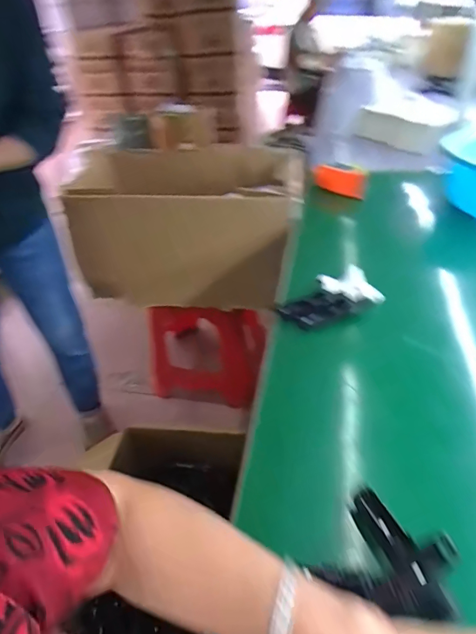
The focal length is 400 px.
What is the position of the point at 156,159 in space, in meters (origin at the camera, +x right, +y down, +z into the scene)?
(-0.257, -0.498, 1.254)

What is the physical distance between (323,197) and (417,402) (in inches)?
28.88

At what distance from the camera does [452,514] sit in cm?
53.3

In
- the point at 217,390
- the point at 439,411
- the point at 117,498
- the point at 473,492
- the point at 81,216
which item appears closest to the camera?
the point at 117,498

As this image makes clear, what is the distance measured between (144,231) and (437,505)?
0.98 meters

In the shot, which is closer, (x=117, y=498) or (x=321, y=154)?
(x=117, y=498)

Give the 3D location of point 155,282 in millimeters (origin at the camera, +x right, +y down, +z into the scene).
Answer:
(-274, -116, 1323)

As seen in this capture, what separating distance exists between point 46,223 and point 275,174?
0.70 metres

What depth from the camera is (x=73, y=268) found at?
1.23 m

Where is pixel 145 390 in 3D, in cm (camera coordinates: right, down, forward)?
(-38.2, 30.2, 163.6)

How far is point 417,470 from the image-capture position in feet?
1.90

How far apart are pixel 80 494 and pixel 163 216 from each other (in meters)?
0.94

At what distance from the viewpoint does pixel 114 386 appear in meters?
1.64

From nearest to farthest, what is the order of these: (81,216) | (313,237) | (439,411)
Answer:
(439,411) → (81,216) → (313,237)

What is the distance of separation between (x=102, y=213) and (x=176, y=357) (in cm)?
89.7

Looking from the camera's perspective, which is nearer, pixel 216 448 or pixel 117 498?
pixel 117 498

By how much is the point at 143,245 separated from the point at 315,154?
85.5cm

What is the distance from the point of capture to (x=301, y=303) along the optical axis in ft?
2.19

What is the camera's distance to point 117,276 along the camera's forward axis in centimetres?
131.8

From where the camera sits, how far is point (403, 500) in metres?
0.57

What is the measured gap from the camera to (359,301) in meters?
0.65

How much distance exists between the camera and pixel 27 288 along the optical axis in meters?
1.03
